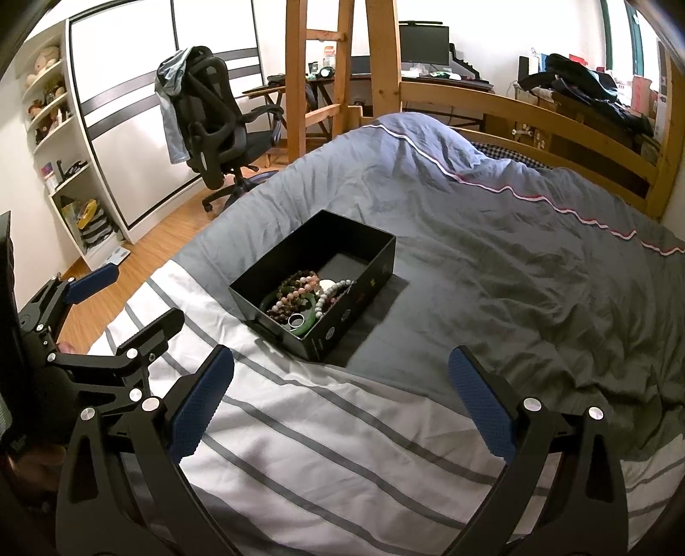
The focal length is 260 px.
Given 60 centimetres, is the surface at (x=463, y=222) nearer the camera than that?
Yes.
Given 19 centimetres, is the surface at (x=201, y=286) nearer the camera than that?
No.
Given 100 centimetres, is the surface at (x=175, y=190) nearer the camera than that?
No.
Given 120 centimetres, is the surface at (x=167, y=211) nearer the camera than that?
No.
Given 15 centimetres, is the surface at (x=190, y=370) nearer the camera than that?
No.
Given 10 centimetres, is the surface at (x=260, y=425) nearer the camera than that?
No.
